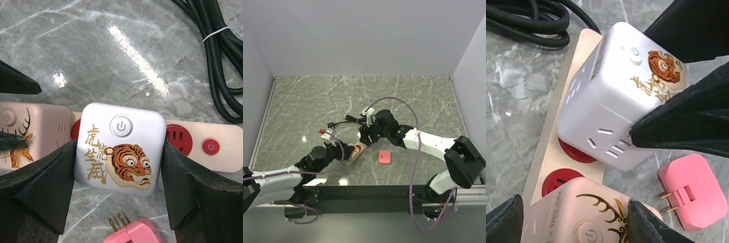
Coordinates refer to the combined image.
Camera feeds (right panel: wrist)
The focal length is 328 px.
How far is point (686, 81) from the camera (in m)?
0.19
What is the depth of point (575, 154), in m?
0.22
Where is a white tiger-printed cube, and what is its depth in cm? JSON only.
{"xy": [618, 103], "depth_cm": 16.0}
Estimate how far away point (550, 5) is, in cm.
29.4
